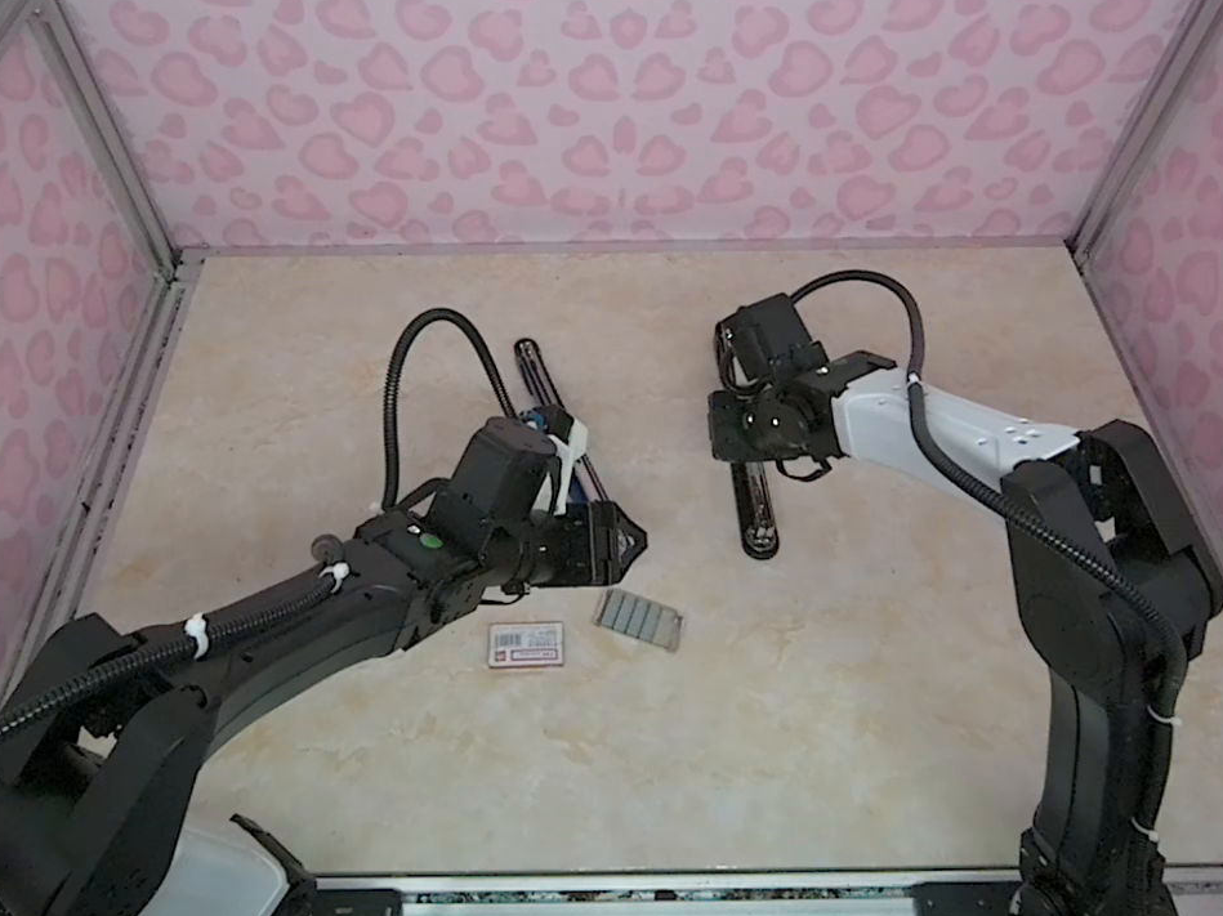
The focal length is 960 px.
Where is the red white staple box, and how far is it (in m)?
(510, 644), 0.888 m
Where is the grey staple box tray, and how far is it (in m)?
(639, 617), 0.918 m
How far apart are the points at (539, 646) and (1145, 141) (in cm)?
89.1
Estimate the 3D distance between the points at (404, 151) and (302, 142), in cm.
11.9
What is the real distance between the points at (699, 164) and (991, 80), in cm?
33.9
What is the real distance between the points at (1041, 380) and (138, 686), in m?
0.992
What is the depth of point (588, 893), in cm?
77.6
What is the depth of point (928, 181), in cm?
120.0
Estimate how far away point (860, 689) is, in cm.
87.9
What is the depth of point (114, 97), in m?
1.079
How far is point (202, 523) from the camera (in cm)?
99.3
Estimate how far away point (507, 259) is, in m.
1.225
